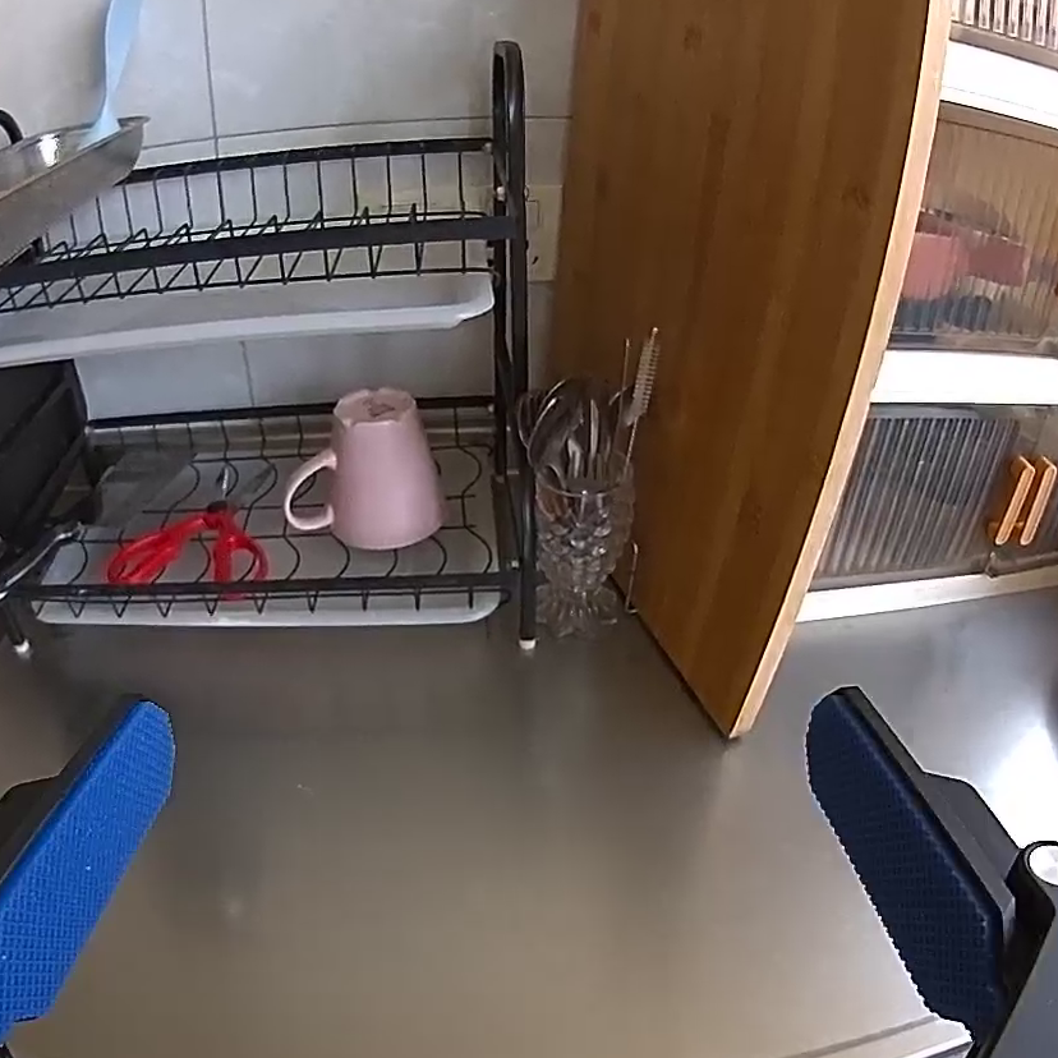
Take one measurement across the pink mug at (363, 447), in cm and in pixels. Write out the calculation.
Real span ≈ 11.7 cm
Edge pixels: (363, 390), (363, 547)
Span in the image = 547 - 390 = 157 px
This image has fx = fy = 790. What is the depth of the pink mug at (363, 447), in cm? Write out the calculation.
Distance = focal length · real span / span in the image = 790 · 11.7 / 157 = 58.9 cm
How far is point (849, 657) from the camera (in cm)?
53.1
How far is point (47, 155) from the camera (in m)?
0.535
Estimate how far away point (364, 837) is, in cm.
42.5
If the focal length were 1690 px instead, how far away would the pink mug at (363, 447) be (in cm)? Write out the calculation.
Distance = focal length · real span / span in the image = 1690 · 11.7 / 157 = 125.9 cm
